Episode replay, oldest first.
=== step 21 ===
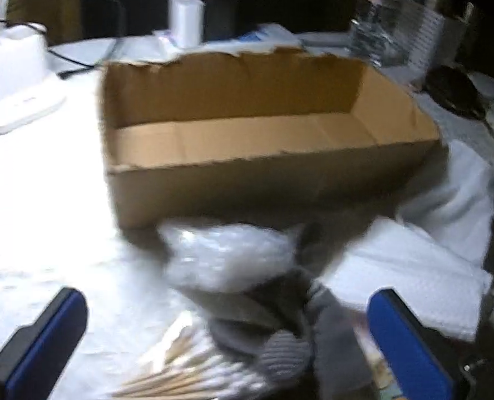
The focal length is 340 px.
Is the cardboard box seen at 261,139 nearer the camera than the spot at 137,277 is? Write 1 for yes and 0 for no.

0

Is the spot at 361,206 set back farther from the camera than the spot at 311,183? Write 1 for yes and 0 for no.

1

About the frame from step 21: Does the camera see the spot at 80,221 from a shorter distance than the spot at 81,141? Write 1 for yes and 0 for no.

1

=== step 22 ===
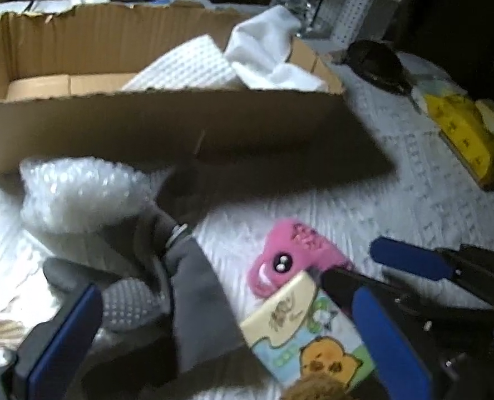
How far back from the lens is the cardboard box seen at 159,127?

20.4 cm.

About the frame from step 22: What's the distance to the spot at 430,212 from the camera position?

30.3 cm.

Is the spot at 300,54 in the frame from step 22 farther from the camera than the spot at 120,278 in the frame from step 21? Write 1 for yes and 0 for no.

1

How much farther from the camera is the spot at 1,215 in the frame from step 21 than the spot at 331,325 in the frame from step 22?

5.7 cm.

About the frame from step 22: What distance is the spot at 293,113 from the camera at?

24.3 cm.

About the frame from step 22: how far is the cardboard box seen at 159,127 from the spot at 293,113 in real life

9.8 cm.

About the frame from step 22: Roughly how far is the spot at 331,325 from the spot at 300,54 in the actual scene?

24.2 cm.

